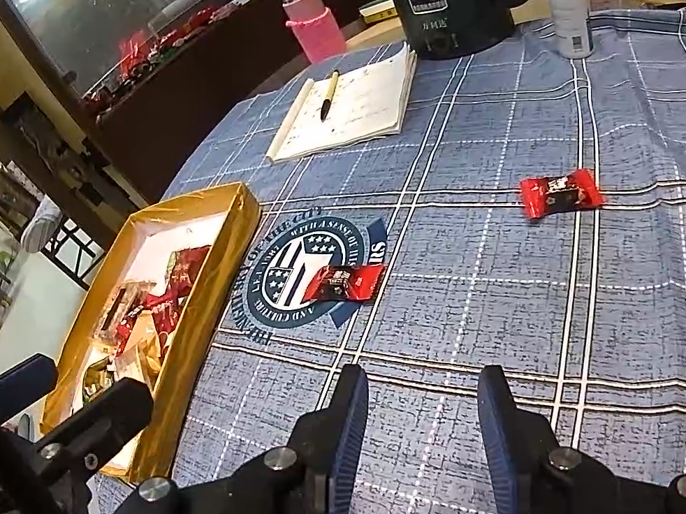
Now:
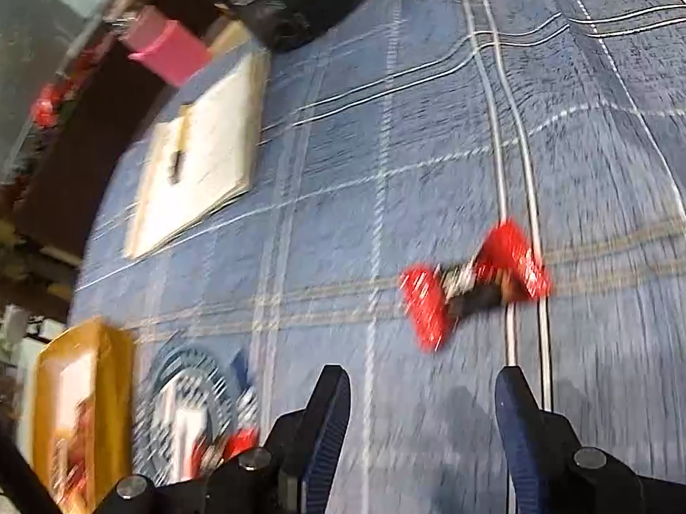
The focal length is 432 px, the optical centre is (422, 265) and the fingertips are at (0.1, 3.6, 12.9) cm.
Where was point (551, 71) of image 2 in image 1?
[619, 107]
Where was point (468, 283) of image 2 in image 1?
[561, 187]
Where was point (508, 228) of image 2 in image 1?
[584, 171]
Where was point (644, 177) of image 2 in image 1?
[660, 161]
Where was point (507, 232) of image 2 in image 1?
[583, 172]
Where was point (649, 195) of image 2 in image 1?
[662, 169]
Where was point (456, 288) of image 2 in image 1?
[554, 188]
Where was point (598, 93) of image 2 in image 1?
[643, 120]
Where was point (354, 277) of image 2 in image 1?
[482, 185]
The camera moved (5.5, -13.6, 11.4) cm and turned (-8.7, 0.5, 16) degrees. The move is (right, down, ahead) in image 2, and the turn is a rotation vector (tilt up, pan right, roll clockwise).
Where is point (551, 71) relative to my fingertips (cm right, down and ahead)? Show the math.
In image 1: (619, 107)
Lens distortion: too large to triangulate
Depth ≈ 21.1 cm
Right of the camera ≈ 7.0 cm
Down from the camera ≈ -10.6 cm
From the fingertips = (right, down, depth) - fingertips = (7.0, -10.6, 21.1) - (0.1, 3.6, 12.9) = (6.9, -14.2, 8.2) cm
If I closed now, would that point be between the fingertips? no
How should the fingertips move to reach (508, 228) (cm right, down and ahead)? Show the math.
In image 1: (584, 171)
Lens distortion: too large to triangulate
Depth ≈ 18.7 cm
Right of the camera = (x - centre x) · depth / focal length = (508 - 422) · 18.7 / 432 = 3.7 cm
Down from the camera = (y - centre y) · depth / focal length = (228 - 265) · 18.7 / 432 = -1.6 cm
From the fingertips = (right, down, depth) - fingertips = (3.7, -1.6, 18.7) - (0.1, 3.6, 12.9) = (3.6, -5.2, 5.8) cm
If I closed now, would that point be between the fingertips? no
